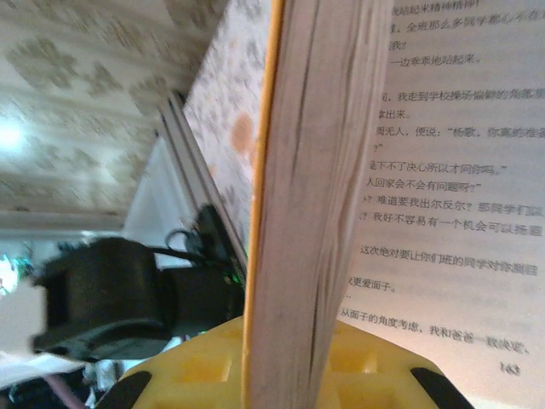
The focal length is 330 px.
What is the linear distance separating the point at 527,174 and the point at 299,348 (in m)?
0.151

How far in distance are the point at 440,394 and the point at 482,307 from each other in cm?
12.6

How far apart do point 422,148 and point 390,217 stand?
0.139 feet

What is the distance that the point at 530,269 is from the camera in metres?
0.146

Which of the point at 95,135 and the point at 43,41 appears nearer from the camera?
the point at 43,41

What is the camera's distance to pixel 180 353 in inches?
2.71

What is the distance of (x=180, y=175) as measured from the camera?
1.446 feet

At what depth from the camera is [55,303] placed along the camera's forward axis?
22.4cm

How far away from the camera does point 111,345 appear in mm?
226

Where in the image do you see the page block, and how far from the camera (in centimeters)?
[316,196], 5.2 centimeters

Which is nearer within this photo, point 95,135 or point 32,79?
point 32,79

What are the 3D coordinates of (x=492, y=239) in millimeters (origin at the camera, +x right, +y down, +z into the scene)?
(104, 17, 157)

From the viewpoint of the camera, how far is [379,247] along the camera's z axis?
19.3 cm

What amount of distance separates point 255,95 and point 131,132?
0.276m

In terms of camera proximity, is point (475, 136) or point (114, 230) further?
point (114, 230)

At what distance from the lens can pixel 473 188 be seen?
16.6 centimetres

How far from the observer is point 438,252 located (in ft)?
0.568

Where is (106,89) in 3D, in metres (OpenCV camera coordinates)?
(-0.229, -0.156, 0.449)
